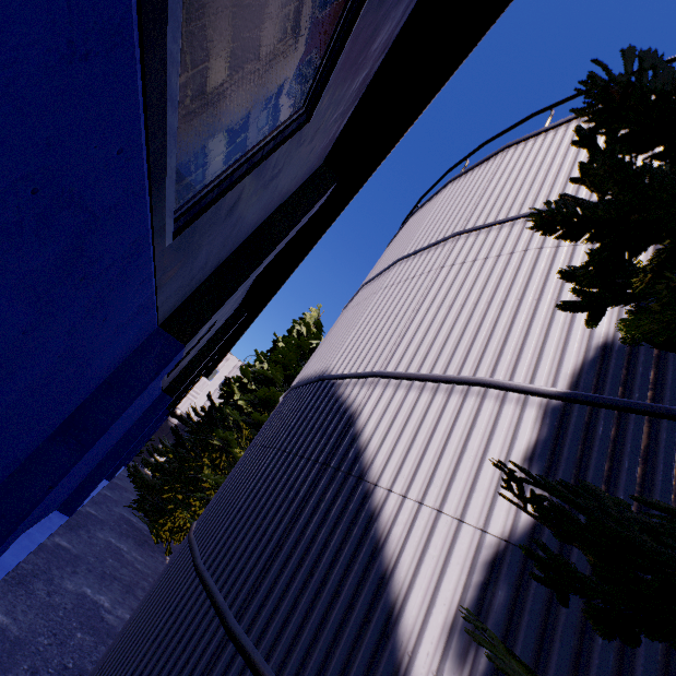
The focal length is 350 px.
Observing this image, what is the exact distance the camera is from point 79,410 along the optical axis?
486cm

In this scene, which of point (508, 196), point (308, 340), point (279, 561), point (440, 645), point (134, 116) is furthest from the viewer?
point (308, 340)

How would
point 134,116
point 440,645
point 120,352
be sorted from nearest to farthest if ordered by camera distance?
point 134,116, point 440,645, point 120,352

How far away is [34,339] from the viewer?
2.54m

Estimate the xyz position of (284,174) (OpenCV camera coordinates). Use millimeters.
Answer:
(-826, -2544, 5478)

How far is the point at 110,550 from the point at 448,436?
44.6 ft

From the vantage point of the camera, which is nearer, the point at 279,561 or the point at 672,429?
the point at 672,429

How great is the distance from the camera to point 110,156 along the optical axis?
1.86 metres

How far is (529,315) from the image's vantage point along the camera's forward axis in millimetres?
3896

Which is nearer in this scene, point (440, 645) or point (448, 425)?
point (440, 645)

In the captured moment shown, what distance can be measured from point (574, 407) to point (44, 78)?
3.86 meters

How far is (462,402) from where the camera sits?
11.7 ft

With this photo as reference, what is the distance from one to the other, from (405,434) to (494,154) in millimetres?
6925

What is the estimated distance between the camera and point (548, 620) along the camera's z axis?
2.19m

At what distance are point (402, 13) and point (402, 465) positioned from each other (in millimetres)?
5734

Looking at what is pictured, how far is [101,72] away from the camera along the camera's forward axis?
4.79ft

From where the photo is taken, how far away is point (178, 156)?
2.72 meters

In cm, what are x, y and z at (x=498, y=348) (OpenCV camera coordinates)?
(175, 12, 378)

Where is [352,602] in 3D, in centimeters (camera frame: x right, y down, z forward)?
(12, 217, 284)

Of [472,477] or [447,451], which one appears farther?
[447,451]

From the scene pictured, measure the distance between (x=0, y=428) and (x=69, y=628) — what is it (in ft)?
22.1

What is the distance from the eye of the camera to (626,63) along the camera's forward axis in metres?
0.59

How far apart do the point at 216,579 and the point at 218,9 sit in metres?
5.16
